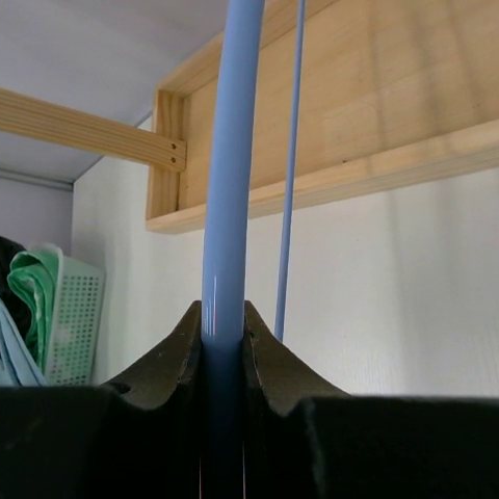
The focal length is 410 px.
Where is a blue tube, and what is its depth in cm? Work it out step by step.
Location: (224, 280)
Edge pixels: (203, 248), (244, 249)
Size in the image = √((244 − 203)² + (249 − 248)²) = 41 px
Actual size ≈ 1.0 cm
Depth = focal length × actual size ÷ size in the image = 410 × 1.0 ÷ 41 = 10.0 cm
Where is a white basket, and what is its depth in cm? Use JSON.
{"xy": [80, 286], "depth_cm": 78.4}
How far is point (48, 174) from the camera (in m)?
1.058
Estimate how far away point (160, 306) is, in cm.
65.2
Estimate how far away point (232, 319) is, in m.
0.101
